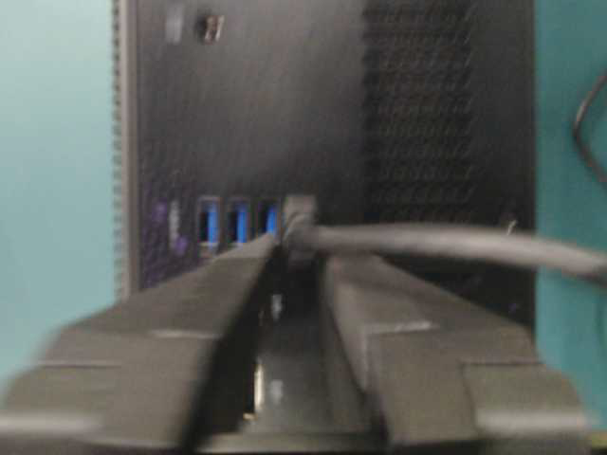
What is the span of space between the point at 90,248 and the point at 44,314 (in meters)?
0.047

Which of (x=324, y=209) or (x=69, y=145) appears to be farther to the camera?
(x=69, y=145)

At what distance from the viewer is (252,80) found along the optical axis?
0.171 metres

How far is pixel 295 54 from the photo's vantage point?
0.171m

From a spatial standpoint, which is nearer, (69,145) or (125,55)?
(125,55)

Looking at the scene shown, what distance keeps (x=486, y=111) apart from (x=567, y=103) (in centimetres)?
21.1

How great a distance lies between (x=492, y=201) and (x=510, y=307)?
0.106ft

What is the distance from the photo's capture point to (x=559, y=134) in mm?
355

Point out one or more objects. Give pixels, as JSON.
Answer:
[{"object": "USB plug", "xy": [299, 227]}]

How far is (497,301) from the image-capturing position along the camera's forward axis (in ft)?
0.591

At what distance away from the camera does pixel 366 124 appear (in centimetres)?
17.4

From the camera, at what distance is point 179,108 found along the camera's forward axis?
0.171m

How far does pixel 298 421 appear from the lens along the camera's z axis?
176 mm

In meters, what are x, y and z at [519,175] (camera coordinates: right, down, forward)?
(0.062, -0.017, 0.174)

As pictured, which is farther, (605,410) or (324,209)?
(605,410)

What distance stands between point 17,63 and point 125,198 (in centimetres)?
21.9

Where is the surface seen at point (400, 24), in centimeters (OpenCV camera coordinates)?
(2.8, -5.9, 17.2)

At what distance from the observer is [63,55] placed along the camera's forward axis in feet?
1.118
